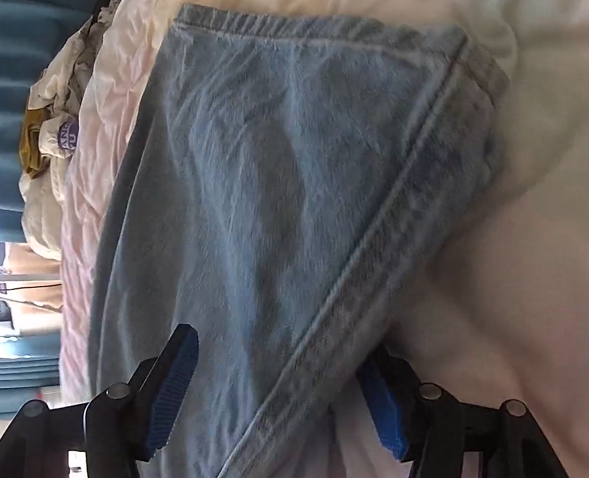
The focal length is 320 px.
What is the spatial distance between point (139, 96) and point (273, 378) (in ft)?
0.860

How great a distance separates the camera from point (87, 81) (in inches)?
25.88

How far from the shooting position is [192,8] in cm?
16.0

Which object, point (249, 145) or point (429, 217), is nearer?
point (429, 217)

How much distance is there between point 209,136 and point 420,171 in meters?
0.103

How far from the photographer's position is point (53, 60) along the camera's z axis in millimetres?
617

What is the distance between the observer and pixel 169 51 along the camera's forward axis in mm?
176

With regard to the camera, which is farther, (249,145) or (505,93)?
(249,145)

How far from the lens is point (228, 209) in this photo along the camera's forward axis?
129 millimetres

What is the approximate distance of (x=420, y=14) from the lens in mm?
92

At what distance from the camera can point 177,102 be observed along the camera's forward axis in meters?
0.169

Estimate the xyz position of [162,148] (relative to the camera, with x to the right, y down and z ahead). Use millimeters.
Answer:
(-83, -58, 180)

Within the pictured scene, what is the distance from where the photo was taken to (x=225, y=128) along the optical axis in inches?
5.37

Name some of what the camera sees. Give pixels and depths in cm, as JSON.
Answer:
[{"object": "jeans", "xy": [265, 190], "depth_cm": 11.7}]

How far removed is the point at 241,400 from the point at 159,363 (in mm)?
47

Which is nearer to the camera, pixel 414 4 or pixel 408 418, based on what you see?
pixel 408 418

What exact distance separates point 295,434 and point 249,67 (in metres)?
0.160

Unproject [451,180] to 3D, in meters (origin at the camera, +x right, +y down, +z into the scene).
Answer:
(0.044, -0.017, 0.079)
